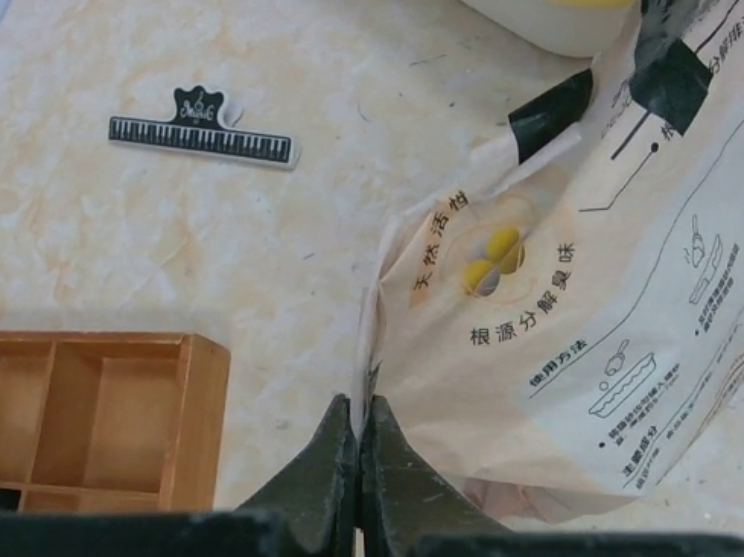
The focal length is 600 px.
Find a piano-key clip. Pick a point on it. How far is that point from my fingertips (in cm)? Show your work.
Where the fingertips would meet: at (363, 412), depth: about 14.9 cm
Piano-key clip: at (201, 128), depth: about 40.0 cm
Forward = object depth - fingertip depth = 40.0 - 14.9 = 25.1 cm
Right of the fingertips: about -10.7 cm
Down from the fingertips: about -15.9 cm
Distance = sqrt(forward^2 + right^2 + down^2) = sqrt(25.1^2 + (-10.7)^2 + (-15.9)^2) = 31.6 cm
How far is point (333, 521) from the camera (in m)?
0.077
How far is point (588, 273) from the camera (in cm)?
15.3
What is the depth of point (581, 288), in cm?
15.4
